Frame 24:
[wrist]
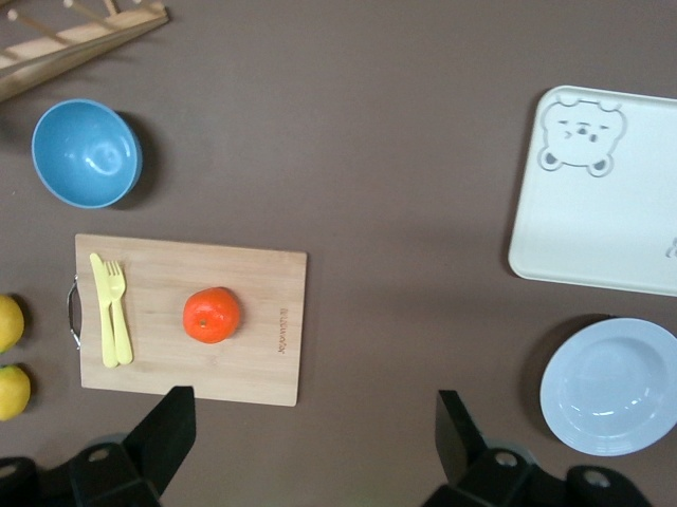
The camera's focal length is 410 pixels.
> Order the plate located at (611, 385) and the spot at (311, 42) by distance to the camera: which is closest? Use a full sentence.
The plate located at (611, 385) and the spot at (311, 42) differ in depth, and the closer of them is the spot at (311, 42).
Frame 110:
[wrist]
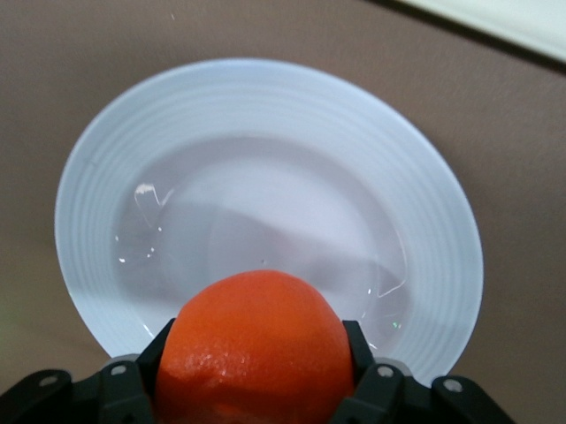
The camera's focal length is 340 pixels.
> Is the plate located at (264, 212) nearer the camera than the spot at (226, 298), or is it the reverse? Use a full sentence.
In this photo, of the plate located at (264, 212) and the spot at (226, 298), the one closer to the camera is the spot at (226, 298).
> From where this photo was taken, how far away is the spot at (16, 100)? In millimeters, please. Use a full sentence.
The estimated depth of the spot at (16, 100) from the camera is 191 millimeters.
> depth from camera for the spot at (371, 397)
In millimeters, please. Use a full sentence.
The camera is separated from the spot at (371, 397) by 97 millimeters.
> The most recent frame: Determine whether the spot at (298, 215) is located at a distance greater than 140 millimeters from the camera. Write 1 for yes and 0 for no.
1
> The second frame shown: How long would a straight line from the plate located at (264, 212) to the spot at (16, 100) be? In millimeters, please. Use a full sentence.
The direct distance between the plate located at (264, 212) and the spot at (16, 100) works out to 154 millimeters.
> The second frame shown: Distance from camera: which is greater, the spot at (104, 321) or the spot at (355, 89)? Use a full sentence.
From the camera's viewpoint, the farther of the spot at (104, 321) and the spot at (355, 89) is the spot at (104, 321).
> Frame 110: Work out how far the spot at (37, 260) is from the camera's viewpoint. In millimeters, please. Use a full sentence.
By my estimate, the spot at (37, 260) is 233 millimeters from the camera.
